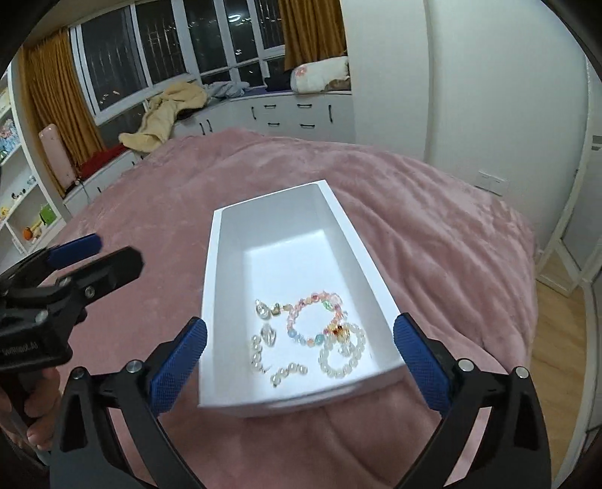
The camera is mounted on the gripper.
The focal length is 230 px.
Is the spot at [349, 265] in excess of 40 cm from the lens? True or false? False.
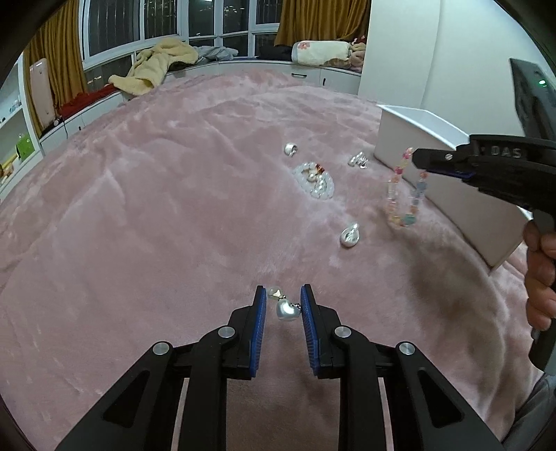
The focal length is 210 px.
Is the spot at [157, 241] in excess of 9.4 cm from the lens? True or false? True.
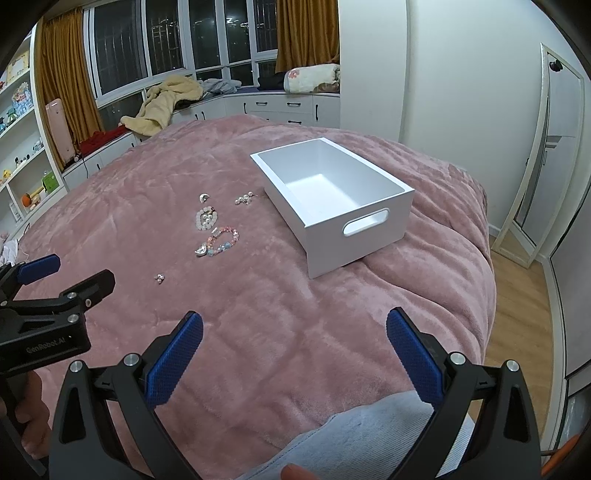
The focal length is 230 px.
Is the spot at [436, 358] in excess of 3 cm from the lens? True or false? True.
